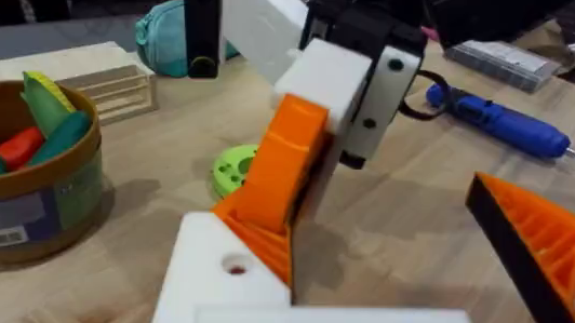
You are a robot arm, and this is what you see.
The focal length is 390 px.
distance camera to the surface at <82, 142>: 291 millimetres
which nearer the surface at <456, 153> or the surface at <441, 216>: The surface at <441, 216>
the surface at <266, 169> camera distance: 134 millimetres
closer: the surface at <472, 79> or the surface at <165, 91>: The surface at <165, 91>
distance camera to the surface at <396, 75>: 203 millimetres
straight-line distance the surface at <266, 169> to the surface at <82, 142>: 213 millimetres
